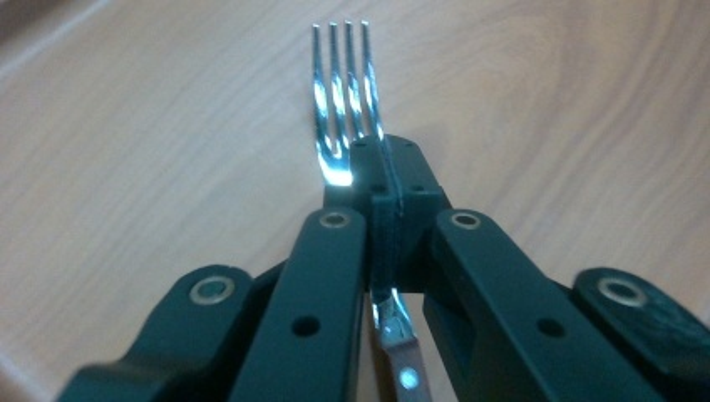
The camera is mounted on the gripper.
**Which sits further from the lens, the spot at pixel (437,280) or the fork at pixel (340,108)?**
The fork at pixel (340,108).

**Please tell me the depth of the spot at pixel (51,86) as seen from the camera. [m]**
0.114 m.

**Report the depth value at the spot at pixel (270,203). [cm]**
12.2 cm.

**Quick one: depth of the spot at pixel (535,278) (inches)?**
2.5 in.

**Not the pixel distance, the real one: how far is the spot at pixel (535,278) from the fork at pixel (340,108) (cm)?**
9.0 cm.

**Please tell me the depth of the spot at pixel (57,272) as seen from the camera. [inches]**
4.3 in.

